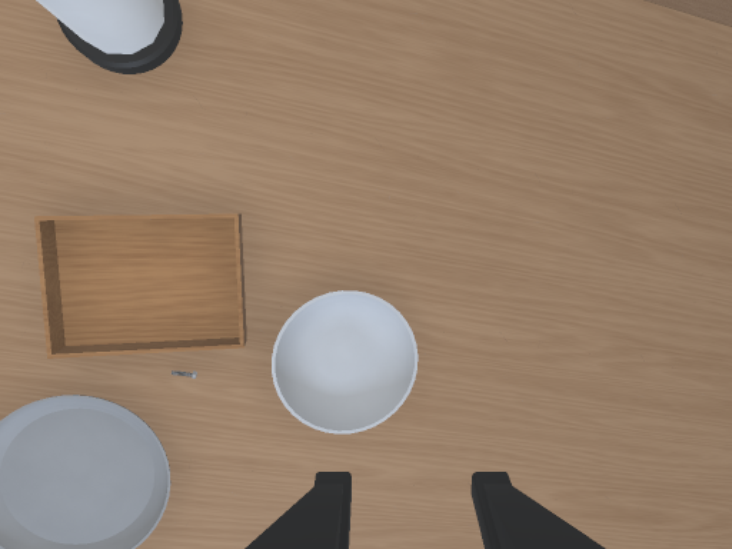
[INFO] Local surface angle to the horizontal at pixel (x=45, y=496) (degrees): 0
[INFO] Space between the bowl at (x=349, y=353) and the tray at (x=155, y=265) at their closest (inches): 1.0
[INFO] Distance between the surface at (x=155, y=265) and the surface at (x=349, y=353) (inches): 7.4
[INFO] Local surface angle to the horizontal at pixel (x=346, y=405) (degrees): 38
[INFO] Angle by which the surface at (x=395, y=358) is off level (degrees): 41
